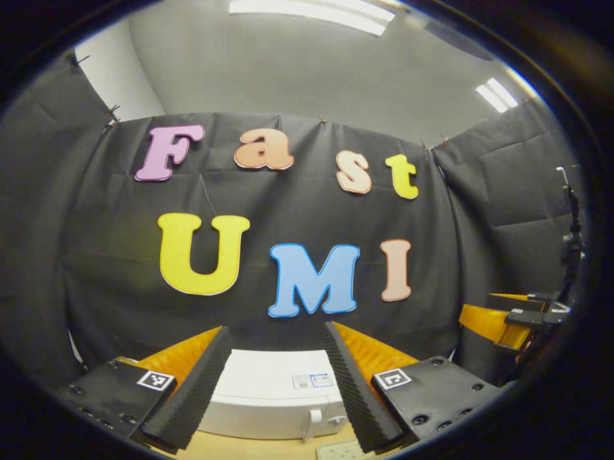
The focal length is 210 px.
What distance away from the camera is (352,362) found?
0.316 ft

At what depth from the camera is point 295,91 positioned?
5.323 ft

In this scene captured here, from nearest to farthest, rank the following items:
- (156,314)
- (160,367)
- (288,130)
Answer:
(160,367) < (156,314) < (288,130)

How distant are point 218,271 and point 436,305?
1032 mm

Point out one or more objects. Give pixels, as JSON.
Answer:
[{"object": "pale tray", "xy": [342, 451]}, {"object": "white microwave", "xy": [270, 393]}]

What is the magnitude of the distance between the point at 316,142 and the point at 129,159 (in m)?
0.901

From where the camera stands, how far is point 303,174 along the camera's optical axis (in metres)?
0.862

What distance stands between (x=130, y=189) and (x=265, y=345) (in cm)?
90.0

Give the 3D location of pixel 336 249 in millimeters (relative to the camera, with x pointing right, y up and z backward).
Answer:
(117, -88, -816)

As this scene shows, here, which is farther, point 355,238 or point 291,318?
point 355,238

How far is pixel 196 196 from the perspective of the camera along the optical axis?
0.710m

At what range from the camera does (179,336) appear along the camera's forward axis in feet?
1.820

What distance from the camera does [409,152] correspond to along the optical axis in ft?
3.646

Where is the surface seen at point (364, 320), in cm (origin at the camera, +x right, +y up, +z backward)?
(25.6, -43.1, -78.7)

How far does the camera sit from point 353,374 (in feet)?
0.270

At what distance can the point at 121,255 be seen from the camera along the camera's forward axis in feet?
1.788

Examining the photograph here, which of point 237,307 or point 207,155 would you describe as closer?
point 237,307

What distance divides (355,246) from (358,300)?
0.255 metres
